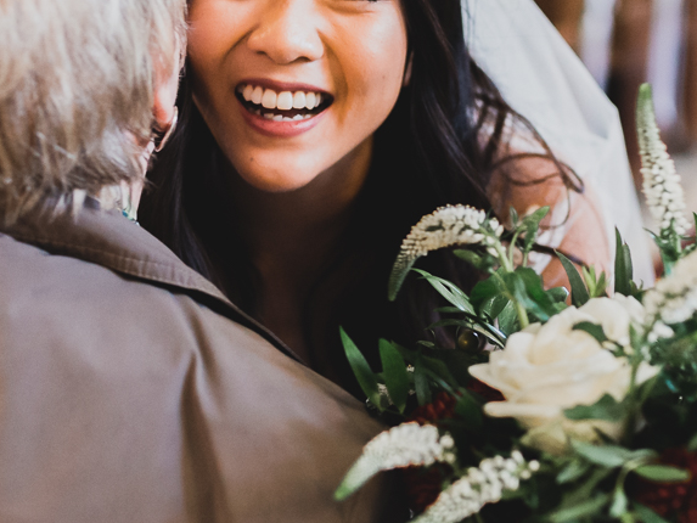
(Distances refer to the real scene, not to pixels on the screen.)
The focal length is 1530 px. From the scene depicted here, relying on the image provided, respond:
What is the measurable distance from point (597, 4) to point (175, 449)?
4.86 meters

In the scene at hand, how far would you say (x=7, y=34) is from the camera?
1.02m

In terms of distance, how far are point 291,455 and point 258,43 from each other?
2.33 ft

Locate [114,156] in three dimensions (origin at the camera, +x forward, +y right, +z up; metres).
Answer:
(1.13, -0.17, 0.08)

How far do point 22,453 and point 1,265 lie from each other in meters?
0.13

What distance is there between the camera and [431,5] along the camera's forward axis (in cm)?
177

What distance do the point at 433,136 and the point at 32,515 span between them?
1.06 m

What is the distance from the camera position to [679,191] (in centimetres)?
124

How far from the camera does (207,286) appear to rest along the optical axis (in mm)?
1118

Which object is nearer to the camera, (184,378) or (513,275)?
(184,378)

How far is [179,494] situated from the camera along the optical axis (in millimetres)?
1022

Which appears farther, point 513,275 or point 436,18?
point 436,18

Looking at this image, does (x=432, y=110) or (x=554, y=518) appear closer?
(x=554, y=518)

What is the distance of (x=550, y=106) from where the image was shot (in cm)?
234

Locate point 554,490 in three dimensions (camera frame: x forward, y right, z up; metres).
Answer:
(1.09, 0.15, -0.16)

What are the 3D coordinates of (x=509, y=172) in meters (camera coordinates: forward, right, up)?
(2.06, 0.22, 0.12)

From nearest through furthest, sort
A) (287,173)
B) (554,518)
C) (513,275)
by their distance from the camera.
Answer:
(554,518), (513,275), (287,173)

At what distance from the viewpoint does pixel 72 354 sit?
3.34 feet

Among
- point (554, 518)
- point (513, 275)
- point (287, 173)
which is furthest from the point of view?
point (287, 173)

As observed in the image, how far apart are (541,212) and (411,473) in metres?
0.30

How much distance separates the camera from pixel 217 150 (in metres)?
1.97

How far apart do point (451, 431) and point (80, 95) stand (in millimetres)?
370

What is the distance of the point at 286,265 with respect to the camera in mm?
2091
